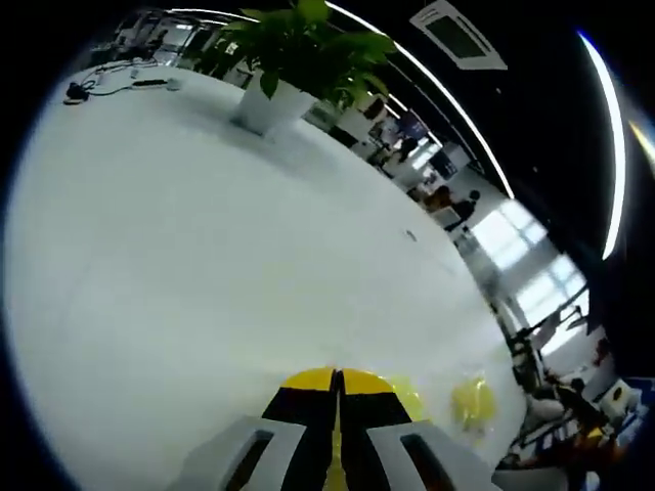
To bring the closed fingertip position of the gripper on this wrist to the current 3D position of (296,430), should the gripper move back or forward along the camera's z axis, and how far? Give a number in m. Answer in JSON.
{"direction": "back", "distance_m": 0.074}

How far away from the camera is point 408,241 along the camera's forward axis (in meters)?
0.53

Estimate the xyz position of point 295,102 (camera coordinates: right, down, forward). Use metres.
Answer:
(-0.085, -0.319, 0.328)

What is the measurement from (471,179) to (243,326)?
6.64 metres

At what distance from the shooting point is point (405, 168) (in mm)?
2410

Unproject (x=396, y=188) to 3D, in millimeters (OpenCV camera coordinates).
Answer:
(286, -382, 994)

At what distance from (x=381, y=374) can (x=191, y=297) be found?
17.9 centimetres

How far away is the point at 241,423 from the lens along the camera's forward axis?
0.05 m

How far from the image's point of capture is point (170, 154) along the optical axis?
0.18 m

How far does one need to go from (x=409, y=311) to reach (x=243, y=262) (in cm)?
24.0

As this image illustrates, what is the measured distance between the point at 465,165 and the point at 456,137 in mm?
925

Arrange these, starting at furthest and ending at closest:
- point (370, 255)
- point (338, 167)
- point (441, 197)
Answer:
point (441, 197) > point (338, 167) > point (370, 255)

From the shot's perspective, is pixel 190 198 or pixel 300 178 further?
pixel 300 178

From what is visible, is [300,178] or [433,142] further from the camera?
[433,142]

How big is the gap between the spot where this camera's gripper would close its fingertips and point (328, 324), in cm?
6.7

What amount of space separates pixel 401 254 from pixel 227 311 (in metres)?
0.36

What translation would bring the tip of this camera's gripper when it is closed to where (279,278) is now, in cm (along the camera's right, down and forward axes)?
(-5.0, -3.9, 6.4)

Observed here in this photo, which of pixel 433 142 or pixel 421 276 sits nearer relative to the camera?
pixel 421 276

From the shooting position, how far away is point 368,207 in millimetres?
487

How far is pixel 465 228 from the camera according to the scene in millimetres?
4021

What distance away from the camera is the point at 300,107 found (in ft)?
1.14

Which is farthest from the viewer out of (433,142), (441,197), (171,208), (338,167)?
(433,142)

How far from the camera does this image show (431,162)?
3.16 metres

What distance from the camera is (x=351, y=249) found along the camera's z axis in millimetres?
306

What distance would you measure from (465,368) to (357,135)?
265.7 centimetres

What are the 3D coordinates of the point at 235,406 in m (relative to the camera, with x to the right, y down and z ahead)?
(-0.061, 0.084, 0.099)

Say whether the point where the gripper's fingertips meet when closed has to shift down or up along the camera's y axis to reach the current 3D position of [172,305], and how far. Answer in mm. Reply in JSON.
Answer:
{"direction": "up", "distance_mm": 25}
